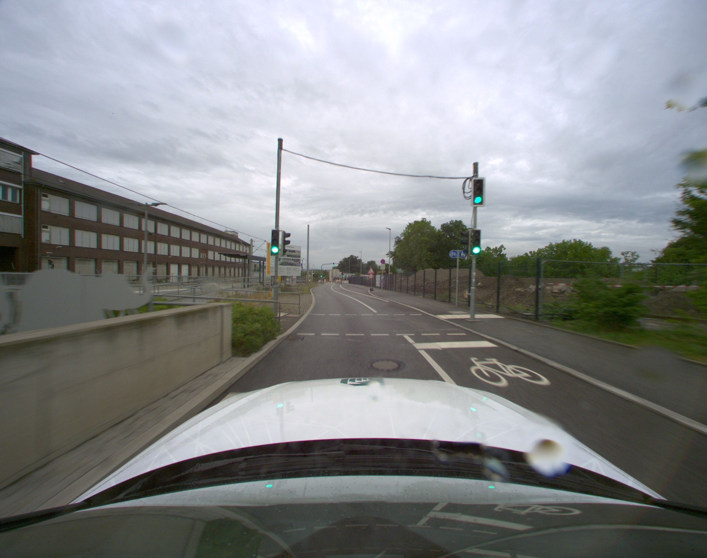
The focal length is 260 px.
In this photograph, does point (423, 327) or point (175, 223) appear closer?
point (423, 327)

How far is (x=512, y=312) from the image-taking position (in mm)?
10507

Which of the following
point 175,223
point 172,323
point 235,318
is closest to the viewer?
point 172,323

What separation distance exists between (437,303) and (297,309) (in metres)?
7.76

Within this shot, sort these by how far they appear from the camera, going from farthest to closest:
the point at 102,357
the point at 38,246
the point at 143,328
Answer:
the point at 38,246, the point at 143,328, the point at 102,357

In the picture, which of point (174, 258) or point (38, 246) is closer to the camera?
point (38, 246)

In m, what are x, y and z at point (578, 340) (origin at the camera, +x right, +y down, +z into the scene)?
(4.92, 1.40, 5.90)

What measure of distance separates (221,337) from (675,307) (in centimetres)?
1030

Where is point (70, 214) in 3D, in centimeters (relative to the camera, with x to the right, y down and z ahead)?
(-4358, -939, 3999)

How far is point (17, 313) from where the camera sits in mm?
5263

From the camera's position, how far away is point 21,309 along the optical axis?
15.3 feet

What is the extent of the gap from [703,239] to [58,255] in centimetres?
6304

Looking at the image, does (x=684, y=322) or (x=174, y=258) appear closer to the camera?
(x=684, y=322)

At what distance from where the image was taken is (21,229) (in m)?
34.9

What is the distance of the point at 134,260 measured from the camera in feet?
168

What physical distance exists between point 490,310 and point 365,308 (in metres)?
5.79

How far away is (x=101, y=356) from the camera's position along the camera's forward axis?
2485 millimetres

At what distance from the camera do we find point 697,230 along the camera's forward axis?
931cm

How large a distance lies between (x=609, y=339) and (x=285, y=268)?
2358cm

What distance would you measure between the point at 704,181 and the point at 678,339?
6875mm

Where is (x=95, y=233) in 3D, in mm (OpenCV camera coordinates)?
(-43520, -7101, 43687)

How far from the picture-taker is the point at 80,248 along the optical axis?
4134cm

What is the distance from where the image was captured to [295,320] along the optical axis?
9.71 metres
